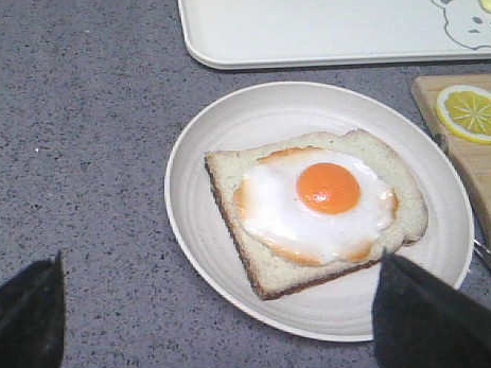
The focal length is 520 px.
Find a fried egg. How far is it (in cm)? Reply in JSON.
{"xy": [312, 203], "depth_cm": 33.1}
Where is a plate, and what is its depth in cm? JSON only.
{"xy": [262, 114], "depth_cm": 39.5}
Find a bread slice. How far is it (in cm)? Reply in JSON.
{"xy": [276, 277], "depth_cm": 30.8}
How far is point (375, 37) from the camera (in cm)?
47.5
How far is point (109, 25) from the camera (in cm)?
45.7
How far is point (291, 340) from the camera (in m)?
0.304
